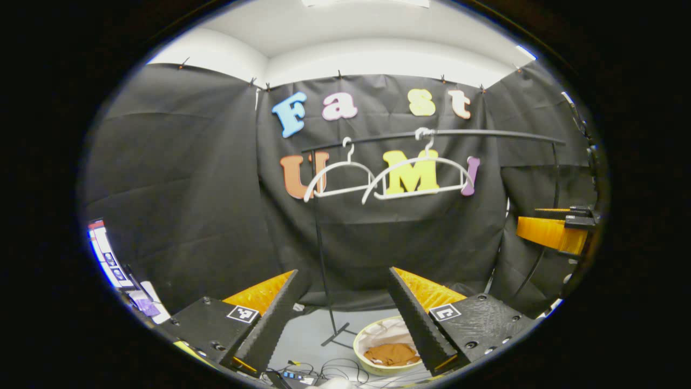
Operator: Less than 200 cm from the camera: is that where pixel (x=374, y=201) is?
(a) Yes (b) No
Robot: a
Operator: camera to pixel (x=475, y=134) distance pls
(a) 31.9 cm (b) 16.9 cm
Robot: a
Operator: Need depth of pixel (x=292, y=113) from the camera.
(a) 94.6 cm (b) 54.2 cm (c) 31.0 cm
Robot: a
Operator: Give me the range from the camera to pixel (x=441, y=95).
(a) 83.8 cm (b) 49.3 cm (c) 142.5 cm
Robot: a
Operator: I'd like the distance from the camera to pixel (x=345, y=245).
(a) 203.5 cm (b) 104.0 cm
Robot: b
